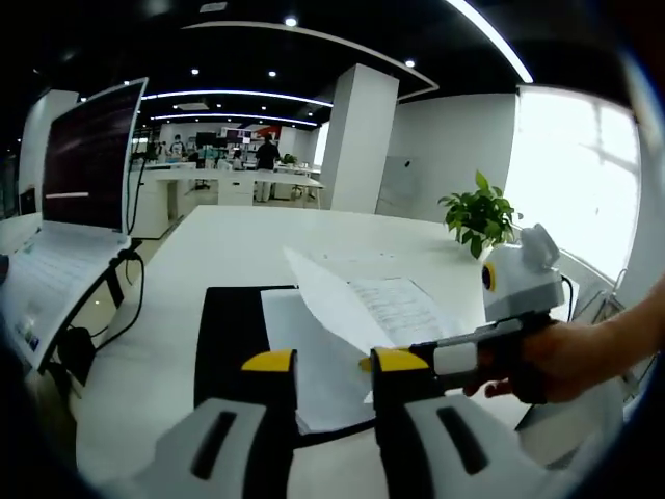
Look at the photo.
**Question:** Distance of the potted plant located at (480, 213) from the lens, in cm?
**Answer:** 77.6 cm

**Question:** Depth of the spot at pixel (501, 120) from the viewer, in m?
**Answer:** 1.763 m

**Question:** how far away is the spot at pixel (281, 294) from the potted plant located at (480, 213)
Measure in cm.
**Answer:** 84.9 cm

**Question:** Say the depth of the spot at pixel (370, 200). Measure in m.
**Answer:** 3.171 m

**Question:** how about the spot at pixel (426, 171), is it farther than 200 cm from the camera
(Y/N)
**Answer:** Y

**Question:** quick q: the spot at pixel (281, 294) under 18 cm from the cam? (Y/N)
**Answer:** N

